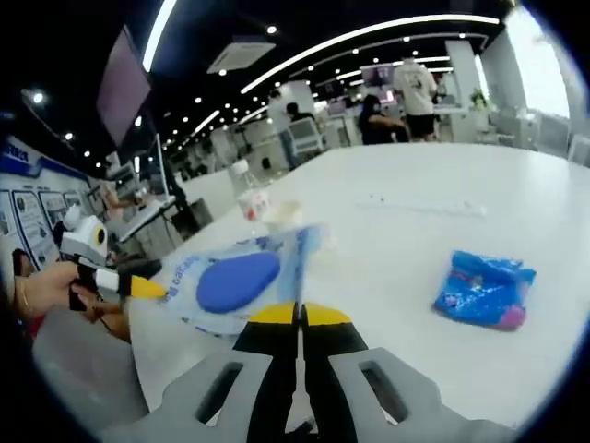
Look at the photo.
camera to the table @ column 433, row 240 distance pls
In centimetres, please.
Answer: 25.1 centimetres
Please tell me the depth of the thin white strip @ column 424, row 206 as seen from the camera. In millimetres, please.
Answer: 333 millimetres
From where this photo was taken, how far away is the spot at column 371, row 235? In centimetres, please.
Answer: 31.9 centimetres
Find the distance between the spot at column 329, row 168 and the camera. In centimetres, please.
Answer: 75.9 centimetres
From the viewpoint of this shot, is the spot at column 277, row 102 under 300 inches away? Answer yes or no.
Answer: Yes
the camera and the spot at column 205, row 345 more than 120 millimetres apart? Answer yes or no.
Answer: Yes
